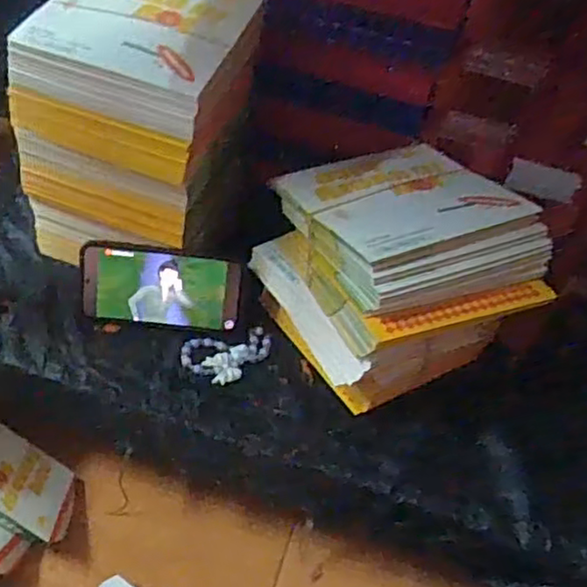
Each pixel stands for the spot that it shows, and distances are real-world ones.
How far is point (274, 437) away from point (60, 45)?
1.248ft

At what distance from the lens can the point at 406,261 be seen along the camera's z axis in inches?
21.58

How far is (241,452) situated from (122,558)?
0.182 m

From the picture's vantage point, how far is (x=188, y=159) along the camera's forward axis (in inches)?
23.13

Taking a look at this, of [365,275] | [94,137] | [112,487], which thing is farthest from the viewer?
[112,487]

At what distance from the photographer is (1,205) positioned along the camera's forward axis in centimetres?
77.0

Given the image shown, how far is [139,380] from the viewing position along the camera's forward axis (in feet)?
2.021

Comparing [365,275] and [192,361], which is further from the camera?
[192,361]

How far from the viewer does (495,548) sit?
57.8 cm

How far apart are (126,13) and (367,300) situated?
0.324 m

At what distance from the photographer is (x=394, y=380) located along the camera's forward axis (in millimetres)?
619

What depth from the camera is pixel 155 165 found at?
0.602m

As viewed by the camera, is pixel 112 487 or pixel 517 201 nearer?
pixel 517 201

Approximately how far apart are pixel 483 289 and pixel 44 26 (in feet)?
1.408

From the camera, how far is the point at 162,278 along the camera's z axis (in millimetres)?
658

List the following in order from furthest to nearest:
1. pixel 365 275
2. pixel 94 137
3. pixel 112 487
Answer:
1. pixel 112 487
2. pixel 94 137
3. pixel 365 275

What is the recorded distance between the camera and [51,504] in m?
0.637

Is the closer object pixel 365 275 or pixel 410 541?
pixel 365 275

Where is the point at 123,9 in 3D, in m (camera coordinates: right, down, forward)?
(-0.149, -0.246, 0.604)

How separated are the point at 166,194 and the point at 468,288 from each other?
0.904 feet

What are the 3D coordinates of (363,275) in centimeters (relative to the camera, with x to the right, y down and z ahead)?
(5.3, -1.3, 54.0)

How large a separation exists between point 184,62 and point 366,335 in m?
0.267

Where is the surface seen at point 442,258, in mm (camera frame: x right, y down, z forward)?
(117, -26, 559)
